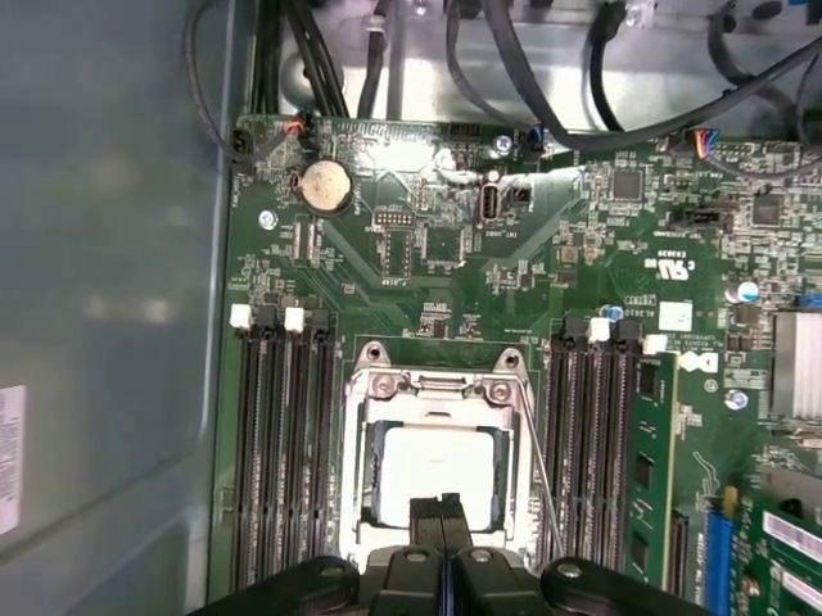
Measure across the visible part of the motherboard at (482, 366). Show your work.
Physical size ≈ 23.6 cm
Opposite edges: (221, 357), (813, 379)
Size in the image = sqrt((813 - 221)^2 + (379 - 357)^2) = 592 px
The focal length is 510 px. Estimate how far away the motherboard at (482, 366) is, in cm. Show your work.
Distance from the camera = focal length * physical size / size in the image = 510 * 23.6 / 592 = 20.3 cm
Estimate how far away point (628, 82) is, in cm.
22.2
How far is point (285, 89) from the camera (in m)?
0.226
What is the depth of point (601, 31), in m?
0.218
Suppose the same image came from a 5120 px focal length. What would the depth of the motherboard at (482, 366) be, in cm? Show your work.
Distance from the camera = focal length * physical size / size in the image = 5120 * 23.6 / 592 = 204.1 cm
